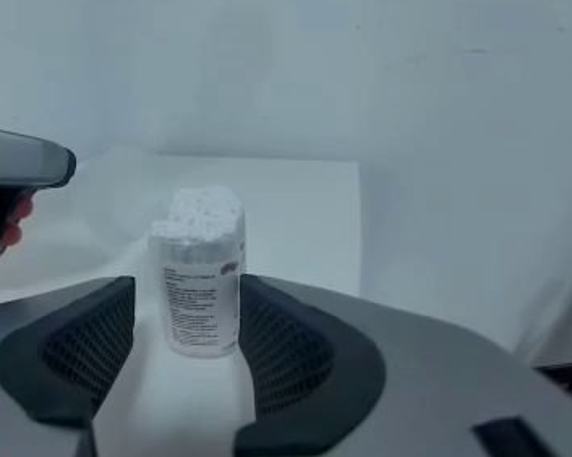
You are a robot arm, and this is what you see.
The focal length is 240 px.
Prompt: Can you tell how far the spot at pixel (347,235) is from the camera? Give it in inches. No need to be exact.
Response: The spot at pixel (347,235) sits about 12 inches away.

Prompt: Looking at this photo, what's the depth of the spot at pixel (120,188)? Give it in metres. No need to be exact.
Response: The spot at pixel (120,188) sits about 0.41 metres away.

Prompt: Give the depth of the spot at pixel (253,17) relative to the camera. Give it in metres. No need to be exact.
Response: It's roughly 0.50 metres from the lens.

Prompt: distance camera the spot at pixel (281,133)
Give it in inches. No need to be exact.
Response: About 25 inches.

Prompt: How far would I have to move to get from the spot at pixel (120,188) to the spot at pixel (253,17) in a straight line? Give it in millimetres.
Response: roughly 571 millimetres

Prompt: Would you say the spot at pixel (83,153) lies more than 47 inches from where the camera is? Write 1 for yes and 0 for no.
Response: 0

